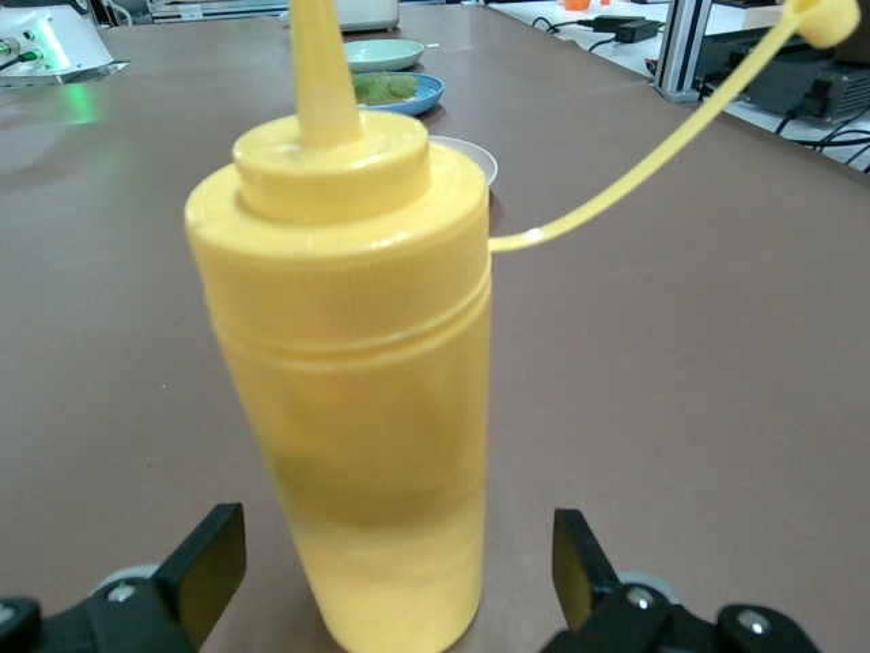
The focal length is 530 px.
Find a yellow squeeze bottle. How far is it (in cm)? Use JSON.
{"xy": [340, 231], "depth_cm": 8.4}
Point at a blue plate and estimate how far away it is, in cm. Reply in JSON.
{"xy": [430, 87], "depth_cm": 75.2}
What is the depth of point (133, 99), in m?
0.838
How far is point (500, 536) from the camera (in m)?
0.217
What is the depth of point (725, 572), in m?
0.201
